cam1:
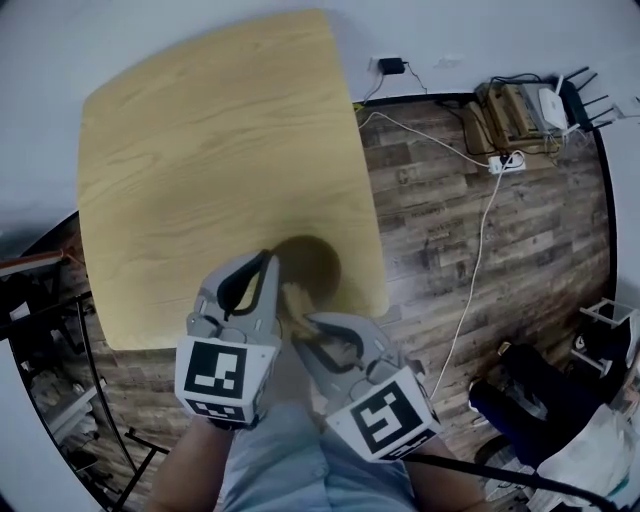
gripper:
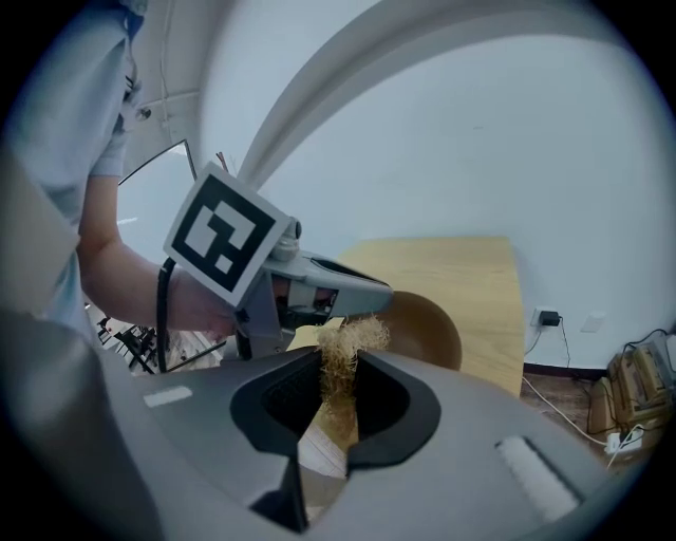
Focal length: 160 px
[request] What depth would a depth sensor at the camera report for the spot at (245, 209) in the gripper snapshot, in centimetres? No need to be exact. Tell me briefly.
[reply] About 8 cm.
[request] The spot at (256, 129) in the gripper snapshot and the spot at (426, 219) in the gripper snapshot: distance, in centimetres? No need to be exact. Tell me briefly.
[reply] About 91 cm, straight-line.
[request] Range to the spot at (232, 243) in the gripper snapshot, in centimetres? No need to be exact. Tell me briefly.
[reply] It's about 8 cm away.
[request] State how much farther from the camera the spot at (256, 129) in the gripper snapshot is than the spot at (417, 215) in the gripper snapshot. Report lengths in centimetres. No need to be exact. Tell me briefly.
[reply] It's 10 cm deeper.
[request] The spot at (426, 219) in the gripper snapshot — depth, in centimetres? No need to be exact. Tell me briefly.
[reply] 49 cm, roughly.
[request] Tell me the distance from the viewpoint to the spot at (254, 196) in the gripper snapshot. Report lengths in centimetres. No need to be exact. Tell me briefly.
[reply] Estimated at 7 cm.
